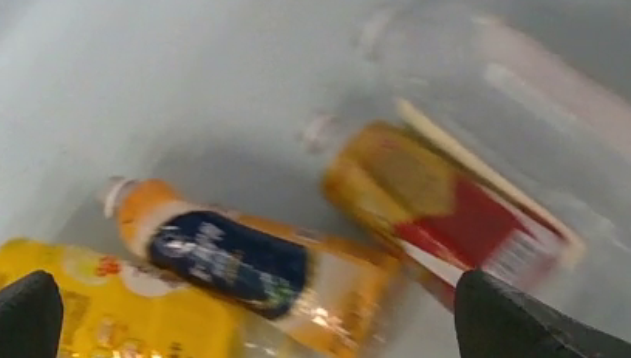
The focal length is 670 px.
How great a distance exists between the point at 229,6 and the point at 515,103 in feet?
0.850

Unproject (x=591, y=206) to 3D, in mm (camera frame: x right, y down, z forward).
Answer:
(155, 16, 390)

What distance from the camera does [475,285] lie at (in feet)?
0.446

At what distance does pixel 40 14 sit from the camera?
583 mm

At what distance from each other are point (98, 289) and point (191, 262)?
0.063m

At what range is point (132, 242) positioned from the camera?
1.392 feet

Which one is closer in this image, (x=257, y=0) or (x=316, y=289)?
(x=316, y=289)

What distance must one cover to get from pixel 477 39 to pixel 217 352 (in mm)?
252

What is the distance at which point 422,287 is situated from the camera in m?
0.405

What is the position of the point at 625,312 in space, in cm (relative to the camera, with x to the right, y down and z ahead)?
(18.6, 8.1, 41.4)

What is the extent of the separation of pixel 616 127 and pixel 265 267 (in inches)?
8.53

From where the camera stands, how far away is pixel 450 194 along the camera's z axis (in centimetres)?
39.2

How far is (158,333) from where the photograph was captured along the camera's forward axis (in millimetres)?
398

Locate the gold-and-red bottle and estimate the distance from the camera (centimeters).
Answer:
[439, 211], 38.7 centimeters

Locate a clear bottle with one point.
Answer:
(525, 87)

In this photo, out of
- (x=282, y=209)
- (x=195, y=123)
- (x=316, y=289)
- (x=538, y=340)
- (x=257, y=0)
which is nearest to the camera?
(x=538, y=340)

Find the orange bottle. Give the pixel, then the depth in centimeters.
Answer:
(254, 265), 39.8 centimeters

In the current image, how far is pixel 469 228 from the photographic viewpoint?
38.0cm

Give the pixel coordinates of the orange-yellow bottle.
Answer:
[115,327]

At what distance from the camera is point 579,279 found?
1.395ft

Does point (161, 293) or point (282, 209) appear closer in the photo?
point (161, 293)
